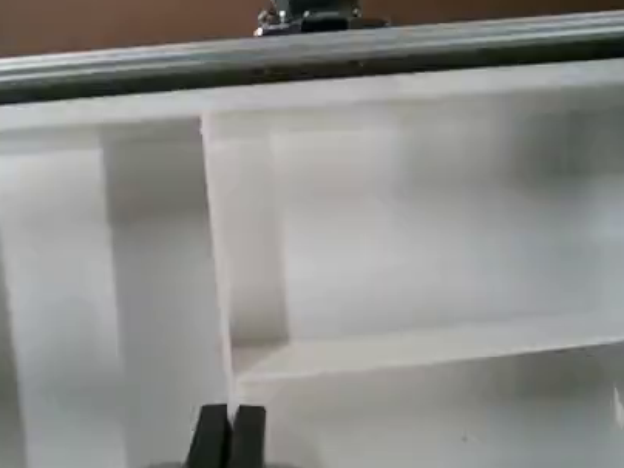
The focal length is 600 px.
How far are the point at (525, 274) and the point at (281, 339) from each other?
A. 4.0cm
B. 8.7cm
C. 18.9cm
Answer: B
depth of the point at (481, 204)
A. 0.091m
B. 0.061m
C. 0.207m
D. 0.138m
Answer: C
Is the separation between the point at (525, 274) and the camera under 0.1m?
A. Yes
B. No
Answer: B
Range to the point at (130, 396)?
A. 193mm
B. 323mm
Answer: A
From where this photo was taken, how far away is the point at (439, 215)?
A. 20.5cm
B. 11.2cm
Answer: A
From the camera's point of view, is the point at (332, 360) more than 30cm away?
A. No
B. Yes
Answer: A
